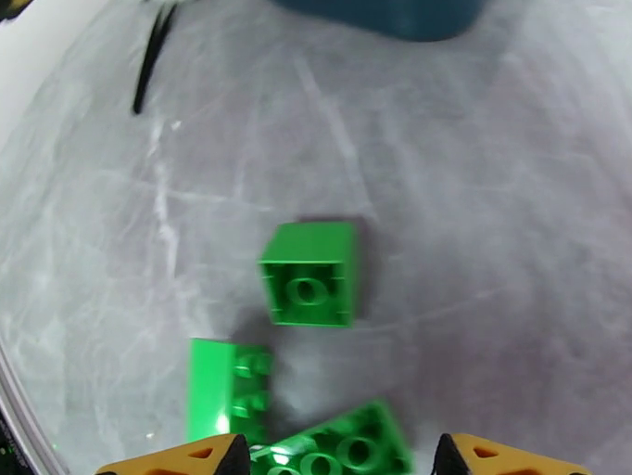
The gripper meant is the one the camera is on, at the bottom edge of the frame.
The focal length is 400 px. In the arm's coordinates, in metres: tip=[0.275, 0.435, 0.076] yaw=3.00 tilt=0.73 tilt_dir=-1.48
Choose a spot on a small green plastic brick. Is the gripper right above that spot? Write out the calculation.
Small green plastic brick: at (309, 259)
Where the gripper would land: (371, 420)
Error right in the image ≈ -0.018 m
Error up in the image ≈ 0.058 m
Image right, in the arm's axes = (cos(yaw), sin(yaw)) = (cos(3.00), sin(3.00)) = (-0.990, 0.141)
Image up, in the arm's axes = (-sin(yaw), cos(yaw)) = (-0.141, -0.990)
Move = error right × image right + error up × image up = -0.018 × (-0.990, 0.141) + 0.058 × (-0.141, -0.990) = (0.010, -0.060) m
Goal = tip + move = (0.275, 0.435) + (0.010, -0.060) = (0.285, 0.375) m
Length of the move = √(0.010² + (-0.060)²) = 0.061 m
Lined up (within 0.02 m)? 0.061 ≥ 0.02, so no
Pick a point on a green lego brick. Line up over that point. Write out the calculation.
Green lego brick: at (356, 453)
Where the gripper would land: (371, 420)
Error right in the image ≈ -0.005 m
Error up in the image ≈ -0.013 m
Image right, in the arm's axes = (cos(yaw), sin(yaw)) = (cos(3.00), sin(3.00)) = (-0.990, 0.141)
Image up, in the arm's axes = (-sin(yaw), cos(yaw)) = (-0.141, -0.990)
Move = error right × image right + error up × image up = -0.005 × (-0.990, 0.141) + (-0.013) × (-0.141, -0.990) = (0.007, 0.012) m
Goal = tip + move = (0.275, 0.435) + (0.007, 0.012) = (0.282, 0.447) m
Length of the move = √(0.007² + 0.012²) = 0.014 m
Already lined up (within 0.02 m)? 0.014 < 0.02, so yes
